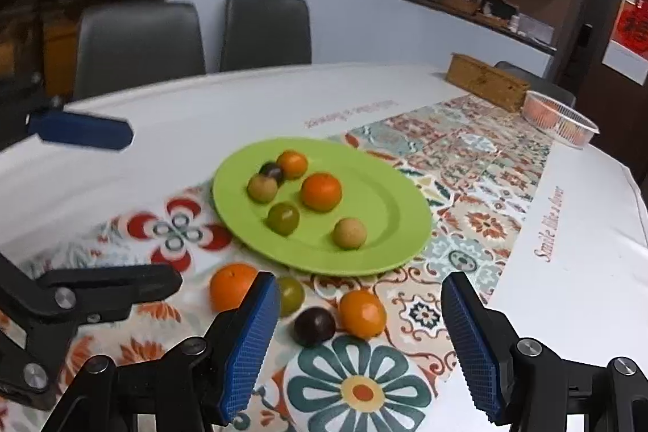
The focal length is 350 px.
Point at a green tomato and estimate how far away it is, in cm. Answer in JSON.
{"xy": [291, 289], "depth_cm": 23.0}
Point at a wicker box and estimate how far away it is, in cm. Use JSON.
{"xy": [468, 73], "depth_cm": 102.6}
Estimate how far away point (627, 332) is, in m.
0.29
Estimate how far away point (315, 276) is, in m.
0.27
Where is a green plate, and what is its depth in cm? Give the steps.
Pixel: (395, 214)
Endpoints: (212, 186), (430, 227)
Apparent size = √((430 − 212)² + (227 − 186)²) = 222 px
Physical size ≈ 21.0 cm
Depth = focal length × physical size / apparent size = 350 × 21.0 / 222 = 33.1 cm
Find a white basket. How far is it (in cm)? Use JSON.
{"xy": [543, 111], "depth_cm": 86.9}
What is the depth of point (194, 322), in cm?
20.5
